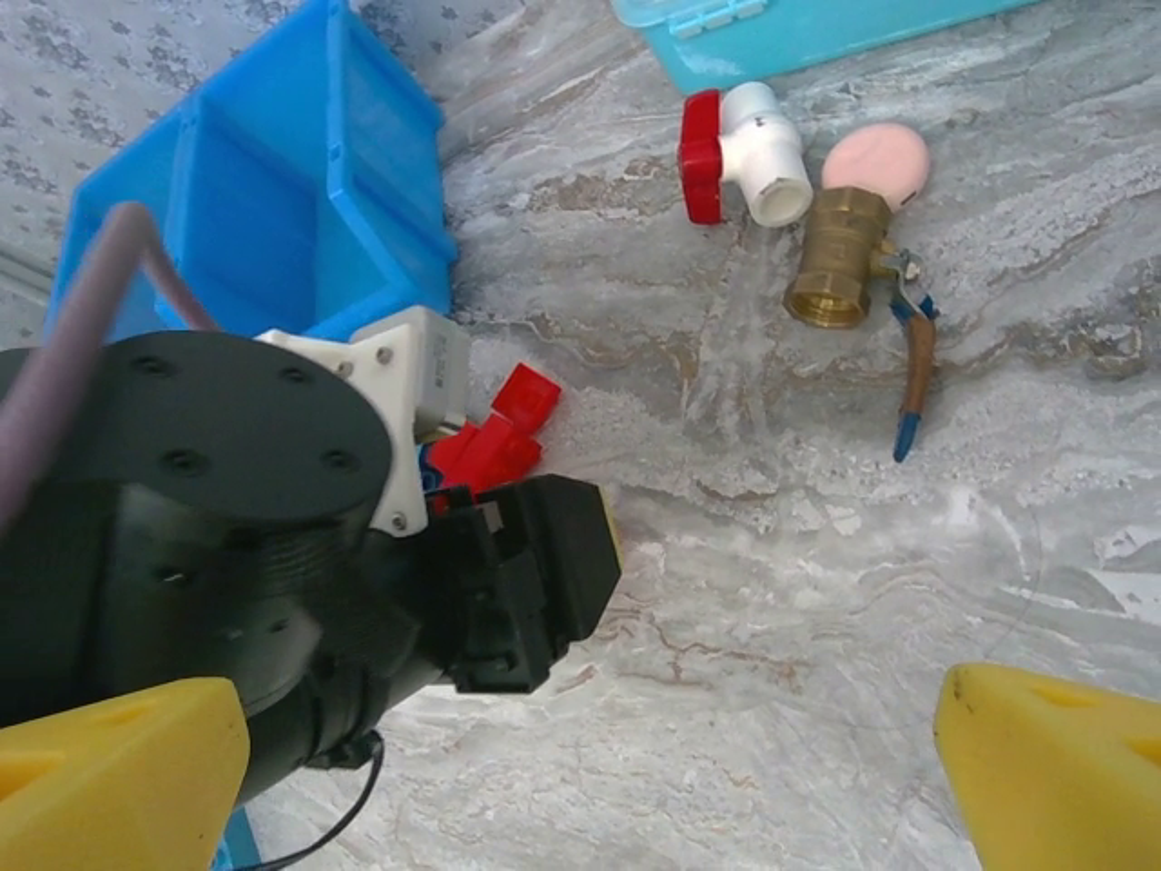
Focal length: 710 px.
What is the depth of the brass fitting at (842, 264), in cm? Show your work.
True size ≈ 6.3 cm
Endpoints: (825, 327), (863, 190)
Size in the image = sqrt((863 - 825)^2 + (327 - 190)^2) = 142 px
Depth = focal length * true size / size in the image = 710 * 6.3 / 142 = 31.5 cm
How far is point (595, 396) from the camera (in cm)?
39.7
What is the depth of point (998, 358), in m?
0.300
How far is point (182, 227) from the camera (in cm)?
46.6
